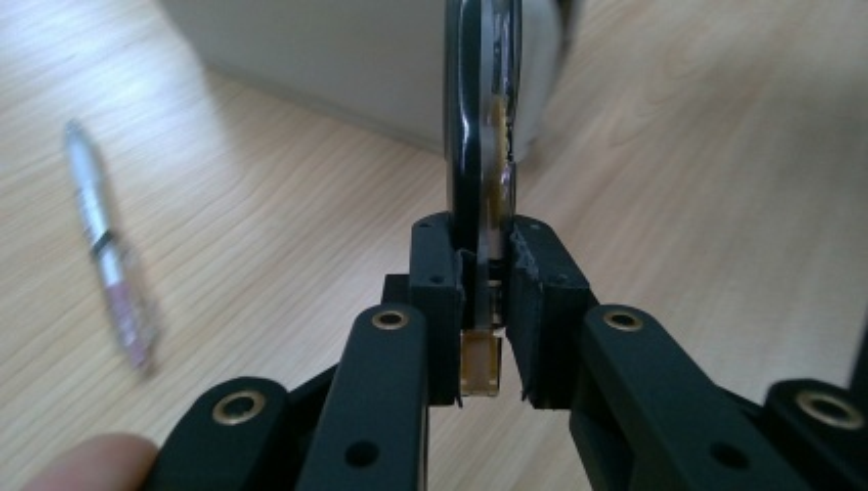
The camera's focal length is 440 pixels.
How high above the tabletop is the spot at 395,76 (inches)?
Its height is 1.7 inches.
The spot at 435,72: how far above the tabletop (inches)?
It's 2.1 inches up.
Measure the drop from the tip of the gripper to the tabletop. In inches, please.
The tips are 2.7 inches up.
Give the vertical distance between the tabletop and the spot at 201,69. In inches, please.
Its height is 0.0 inches.
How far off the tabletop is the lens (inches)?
It's 6.5 inches up.
